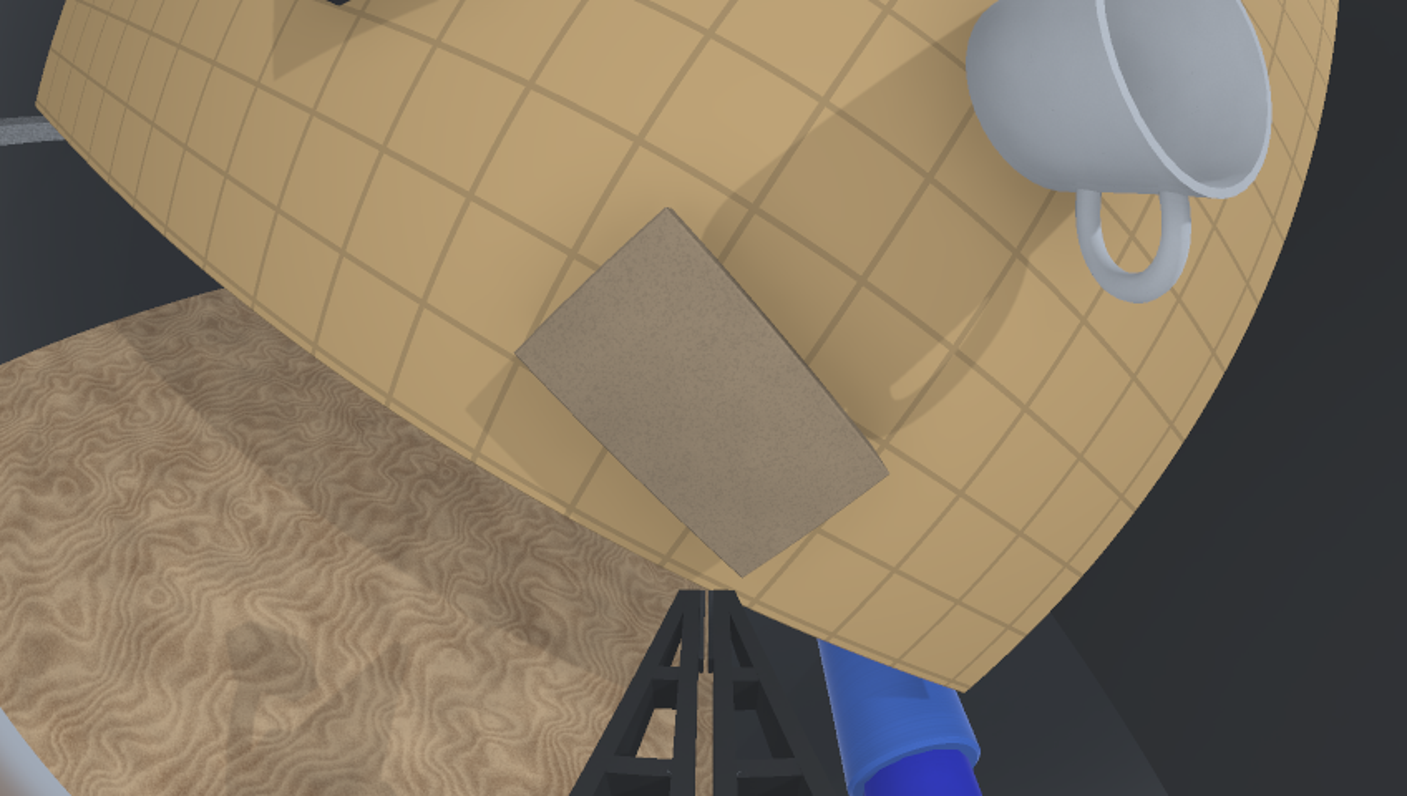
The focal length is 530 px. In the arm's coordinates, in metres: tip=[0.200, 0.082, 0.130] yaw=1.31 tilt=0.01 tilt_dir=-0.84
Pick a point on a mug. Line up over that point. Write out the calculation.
Mug: at (1094, 126)
Where the gripper would land: (710, 454)
Error right in the image ≈ 0.104 m
Error up in the image ≈ 0.112 m
Image right, in the arm's axes = (cos(yaw), sin(yaw)) = (cos(1.31), sin(1.31)) = (0.258, 0.966)
Image up, in the arm's axes = (-sin(yaw), cos(yaw)) = (-0.966, 0.258)
Move = error right · image right + error up · image up = 0.104 · (0.258, 0.966) + 0.112 · (-0.966, 0.258) = (-0.081, 0.129) m
New position = tip + move = (0.200, 0.082) + (-0.081, 0.129) = (0.119, 0.211) m
Distance to move = √((-0.081)² + 0.129²) = 0.152 m
Lined up to begin with (within 0.02 m)? 0.152 ≥ 0.02, so no
